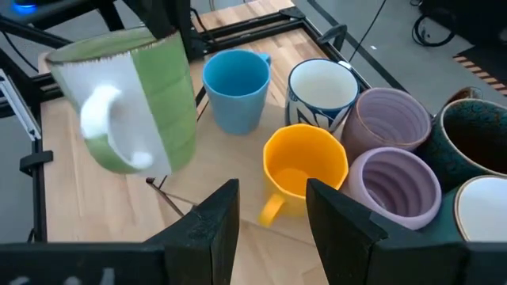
Which appears later when sweeping across the photo from right to left, the lilac mug seen at column 393, row 185 or the orange mug seen at column 303, row 153?
the orange mug
Would pulling the lilac mug seen at column 393, row 185 toward the blue mug seen at column 236, row 72 mean dragging it to the right in the image?
no
Should the operator aim the camera further left or right to frame the white handle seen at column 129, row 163 in the middle?
left
Which half of the photo could you skip when looking for the white handle, left or right?
right
Suppose a haze effect is added that grows stronger toward the top of the picture; which of the white handle or the blue mug seen at column 236, row 72 looks hazier?
the blue mug
